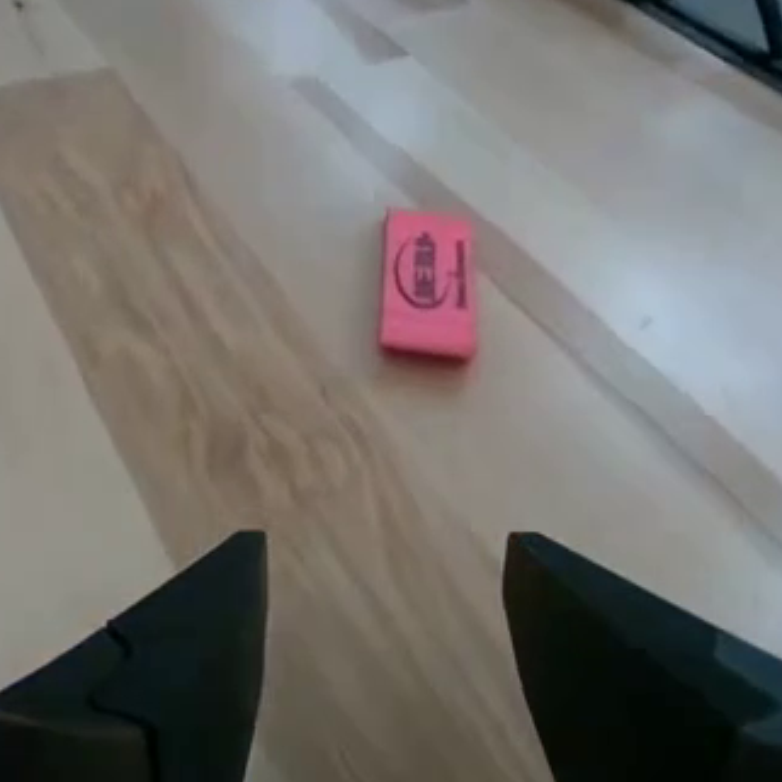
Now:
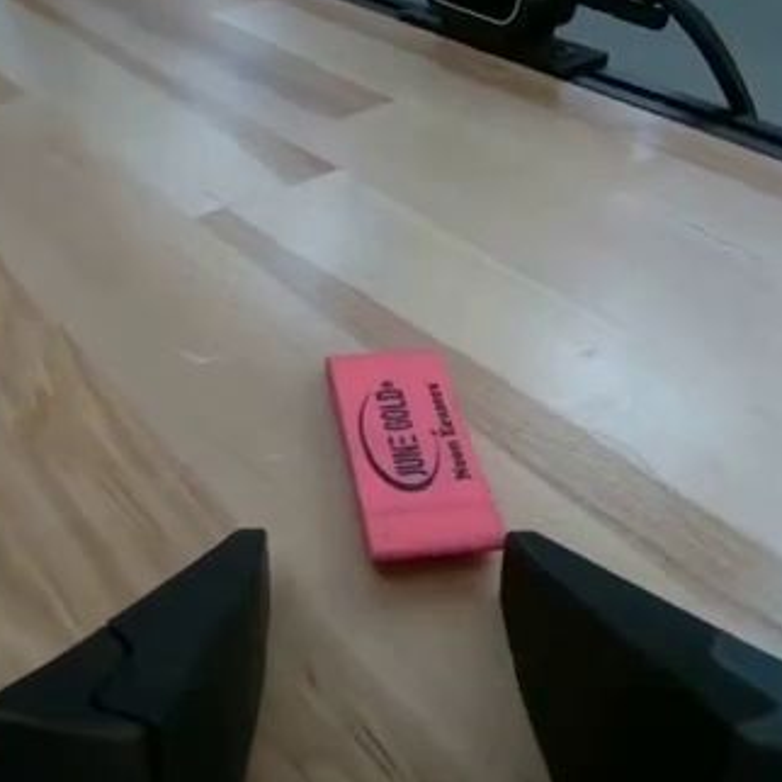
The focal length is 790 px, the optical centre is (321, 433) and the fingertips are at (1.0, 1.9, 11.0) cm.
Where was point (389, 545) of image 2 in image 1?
[395, 336]
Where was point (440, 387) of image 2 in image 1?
[465, 243]
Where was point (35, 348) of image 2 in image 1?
[153, 164]
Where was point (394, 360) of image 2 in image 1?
[435, 219]
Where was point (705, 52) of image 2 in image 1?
out of view
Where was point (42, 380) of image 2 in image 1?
[157, 183]
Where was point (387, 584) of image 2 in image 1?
[392, 370]
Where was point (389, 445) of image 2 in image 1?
[414, 277]
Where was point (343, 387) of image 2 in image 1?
[392, 232]
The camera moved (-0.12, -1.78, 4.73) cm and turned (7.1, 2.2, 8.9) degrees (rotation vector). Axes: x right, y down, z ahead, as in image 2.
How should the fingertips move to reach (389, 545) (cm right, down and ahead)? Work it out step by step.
In image 1: (395, 336)
Lens distortion: small
With the camera's turn undone = (395, 336) rotated by (-7.1, -2.2, -8.9) degrees = (356, 426)
Parallax in y = 426 - 545 = -119 px
Pixels from centre = 426 - 433 = -7 px
Depth = (focal length * move down - pixels from centre * move ahead) / parallax = (790 * (-1.78) - (-7) * 4.73) / (-119) = (-1406.2 - (-33.11)) / (-119) = -1373.09 / (-119) = 11.5 cm
Right of the camera = (x - centre x) * depth / focal length = (389 - 321) * 11.5 / 790 = 1.0 cm
Down from the camera = (y - centre y) * depth / focal length = (545 - 433) * 11.5 / 790 = 1.6 cm
Offset = (right, down, depth) - fingertips = (1.0, 1.6, 11.5) - (1.0, 1.9, 11.0) = (0.0, -0.3, 0.5) cm
Is that point where the fingertips would close? maybe
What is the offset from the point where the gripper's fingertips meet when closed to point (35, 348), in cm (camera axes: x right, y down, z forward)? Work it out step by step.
In image 1: (153, 164)
Lens distortion: small
With the camera's turn undone = (153, 164) rotated by (-7.1, -2.2, -8.9) degrees = (95, 297)
Parallax in x = 95 - 35 = 60 px
Pixels from centre = 95 - 321 = -226 px
Depth = (focal length * move right - pixels from centre * move ahead) / parallax = (790 * (-0.12) - (-226) * 4.73) / 60 = (-94.8 - (-1068.98)) / 60 = 974.18 / 60 = 16.2 cm
Right of the camera = (x - centre x) * depth / focal length = (35 - 321) * 16.2 / 790 = -5.9 cm
Down from the camera = (y - centre y) * depth / focal length = (348 - 433) * 16.2 / 790 = -1.7 cm
Offset = (right, down, depth) - fingertips = (-5.9, -1.7, 16.2) - (1.0, 1.9, 11.0) = (-6.9, -3.6, 5.2) cm
Is that point where the fingertips would close? no
